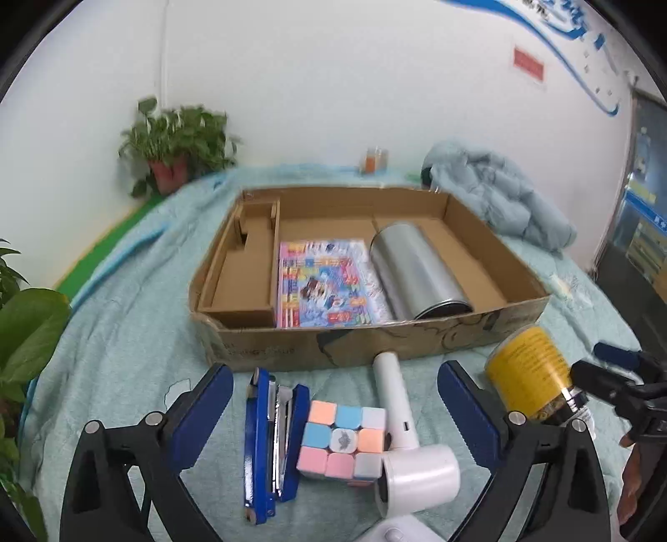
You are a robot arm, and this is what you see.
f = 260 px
How far does the camera sit from the spot at column 426, row 317?
Looks like 24.1 centimetres.
Judging by depth only, is the spot at column 279, row 285 nearer to the viewer than the spot at column 136, row 264? Reply YES or NO.
YES
The spot at column 328, row 189 vs the spot at column 492, row 320: is the first one farther from the camera? Reply YES or NO.
YES
If you measured from the camera, would the spot at column 340, row 476 or the spot at column 329, row 202 be closer?
The spot at column 340, row 476, by the look of it.
dist the spot at column 329, row 202 to the spot at column 340, row 476?
Estimated: 48.4 centimetres.
how far between the spot at column 492, row 320 and the spot at column 328, row 189
Best guess: 39.2 centimetres.
